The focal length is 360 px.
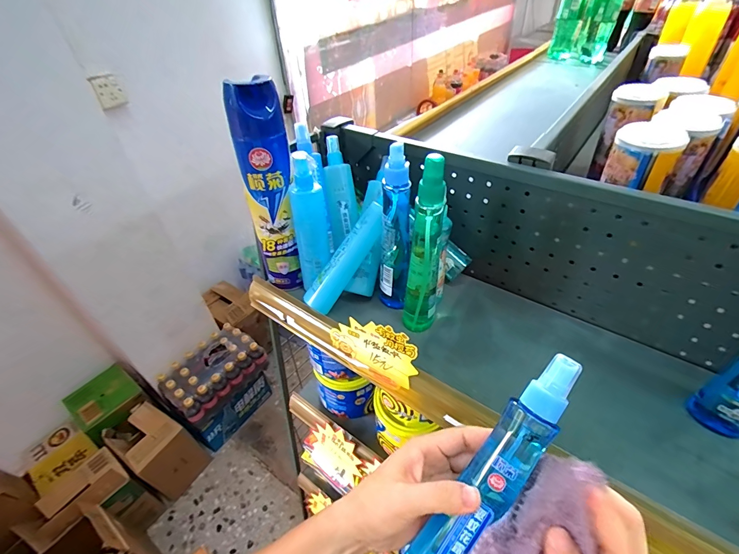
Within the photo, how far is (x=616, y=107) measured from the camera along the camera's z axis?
515mm

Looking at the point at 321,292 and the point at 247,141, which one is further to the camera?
the point at 321,292

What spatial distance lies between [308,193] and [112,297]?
1.134m

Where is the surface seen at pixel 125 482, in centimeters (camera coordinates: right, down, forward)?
(-76.4, 64.4, 111.7)

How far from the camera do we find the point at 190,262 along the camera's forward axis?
55.98 inches

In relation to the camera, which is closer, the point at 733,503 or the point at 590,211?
the point at 733,503

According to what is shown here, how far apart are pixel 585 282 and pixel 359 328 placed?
0.295 m

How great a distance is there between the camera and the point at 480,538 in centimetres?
25.2

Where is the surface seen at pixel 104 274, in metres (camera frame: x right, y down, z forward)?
(-0.861, -0.009, 1.160)

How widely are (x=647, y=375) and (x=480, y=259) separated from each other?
24.7 centimetres

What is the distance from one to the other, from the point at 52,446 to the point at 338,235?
1.505 metres

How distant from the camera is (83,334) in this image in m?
1.273

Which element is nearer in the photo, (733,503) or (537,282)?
(733,503)

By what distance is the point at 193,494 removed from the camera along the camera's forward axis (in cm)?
137.3

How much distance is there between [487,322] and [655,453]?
215mm

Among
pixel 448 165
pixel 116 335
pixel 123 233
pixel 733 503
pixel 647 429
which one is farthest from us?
pixel 116 335

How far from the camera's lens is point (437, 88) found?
8.390ft

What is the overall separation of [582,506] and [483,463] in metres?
0.066

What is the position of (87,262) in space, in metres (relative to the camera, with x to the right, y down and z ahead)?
(-0.873, -0.046, 1.106)

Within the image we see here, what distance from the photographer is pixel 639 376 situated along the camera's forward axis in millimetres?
421

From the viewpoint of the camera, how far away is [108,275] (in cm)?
117.6

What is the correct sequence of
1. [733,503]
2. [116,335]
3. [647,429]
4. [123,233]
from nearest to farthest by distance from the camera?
[733,503]
[647,429]
[123,233]
[116,335]

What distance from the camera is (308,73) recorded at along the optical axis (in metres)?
1.797
